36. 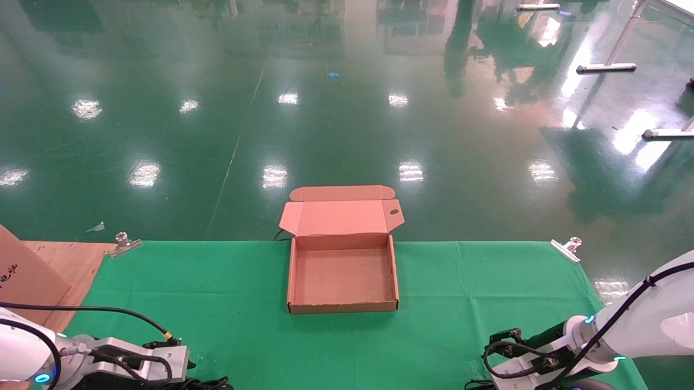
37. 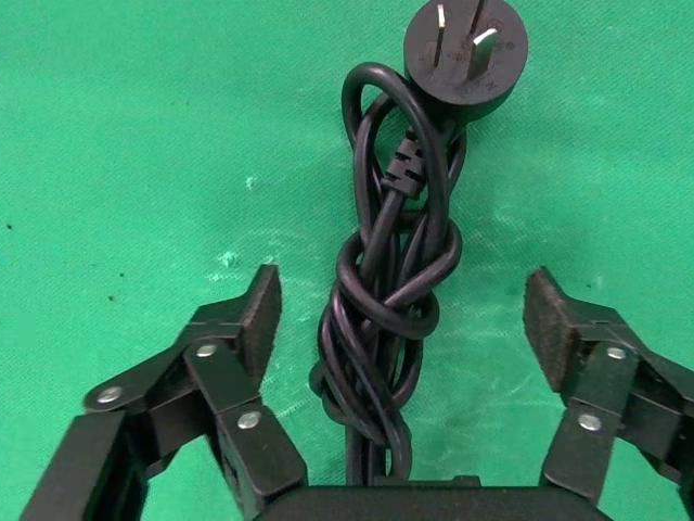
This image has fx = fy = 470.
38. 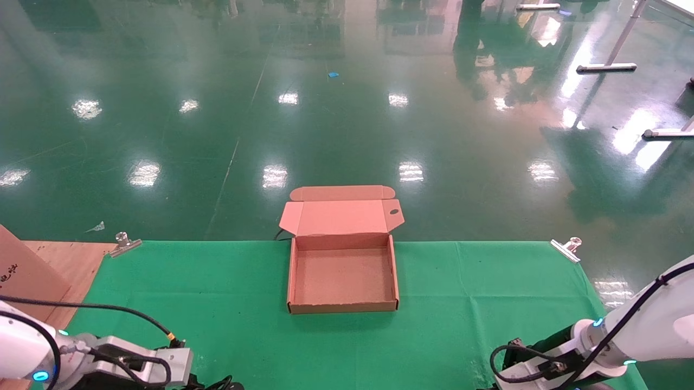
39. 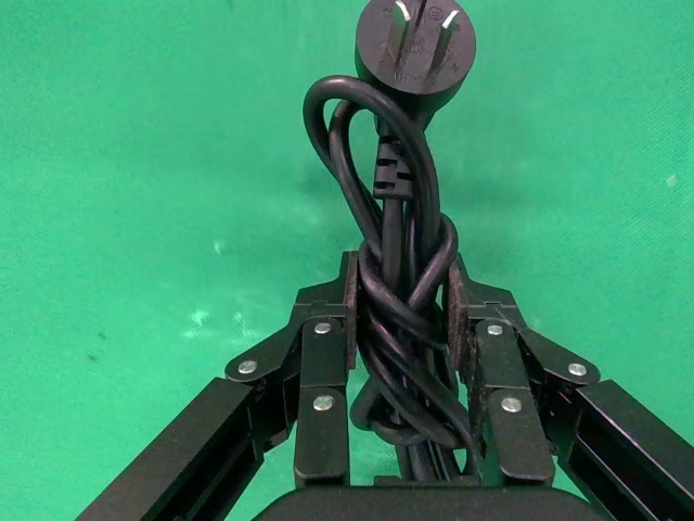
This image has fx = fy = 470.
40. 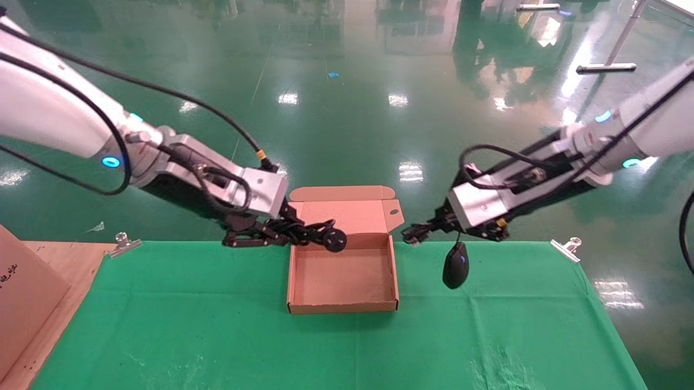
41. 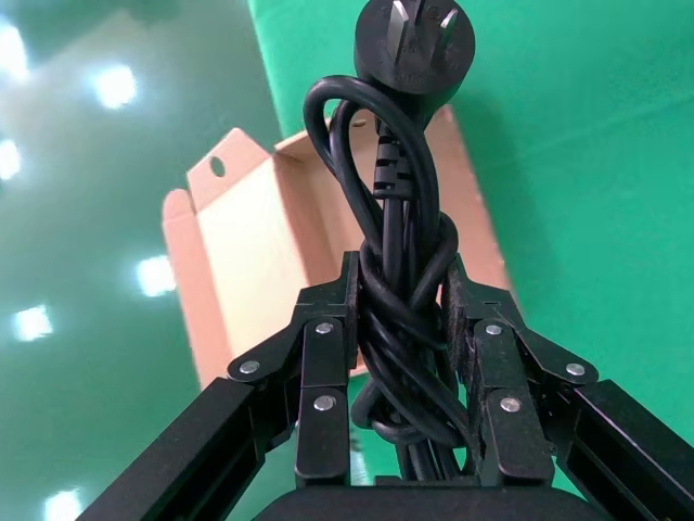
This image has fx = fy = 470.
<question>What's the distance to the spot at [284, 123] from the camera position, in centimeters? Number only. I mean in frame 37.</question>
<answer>17.4</answer>
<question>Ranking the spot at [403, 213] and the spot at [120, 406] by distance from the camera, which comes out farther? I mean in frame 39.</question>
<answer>spot at [120, 406]</answer>
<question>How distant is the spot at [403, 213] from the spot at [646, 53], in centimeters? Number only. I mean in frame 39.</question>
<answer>13.2</answer>
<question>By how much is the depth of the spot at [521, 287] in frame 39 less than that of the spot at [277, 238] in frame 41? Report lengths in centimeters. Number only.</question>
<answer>29.2</answer>
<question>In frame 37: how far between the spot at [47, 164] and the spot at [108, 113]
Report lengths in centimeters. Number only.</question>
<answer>3.2</answer>
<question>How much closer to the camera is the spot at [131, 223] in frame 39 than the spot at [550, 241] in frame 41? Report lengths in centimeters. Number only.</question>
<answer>20.5</answer>
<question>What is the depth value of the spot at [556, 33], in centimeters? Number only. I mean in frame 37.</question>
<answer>16.1</answer>
